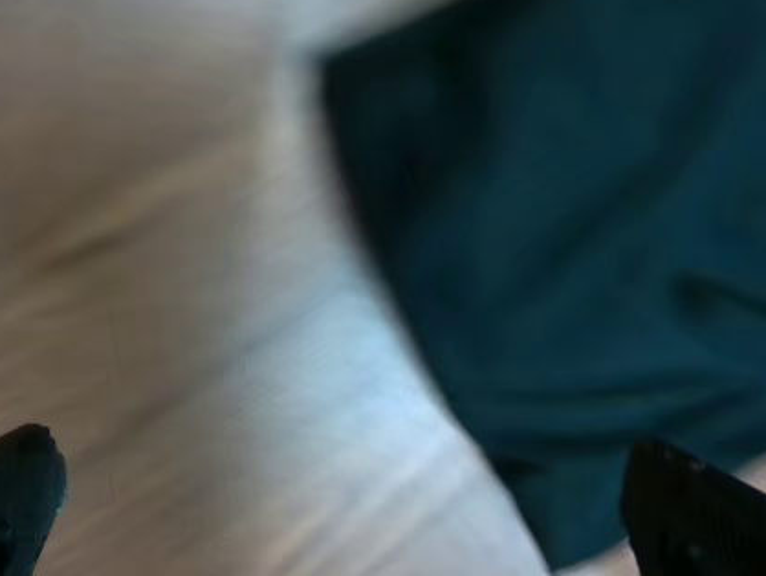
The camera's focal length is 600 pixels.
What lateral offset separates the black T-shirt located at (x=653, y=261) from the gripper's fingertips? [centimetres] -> 13.3 centimetres right
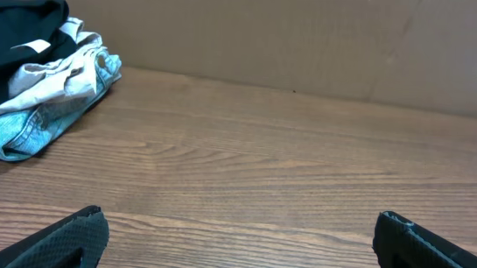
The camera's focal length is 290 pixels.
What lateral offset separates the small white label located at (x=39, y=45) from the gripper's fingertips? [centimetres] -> 25.1 centimetres left
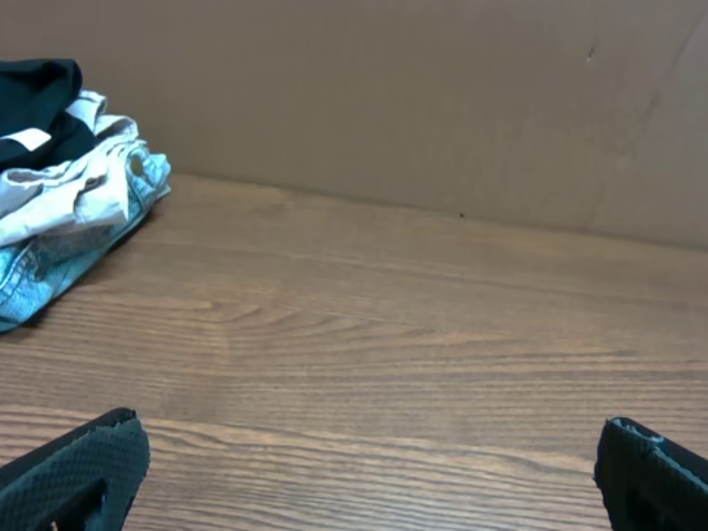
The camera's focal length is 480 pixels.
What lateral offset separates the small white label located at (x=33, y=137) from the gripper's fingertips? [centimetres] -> 25.1 centimetres left
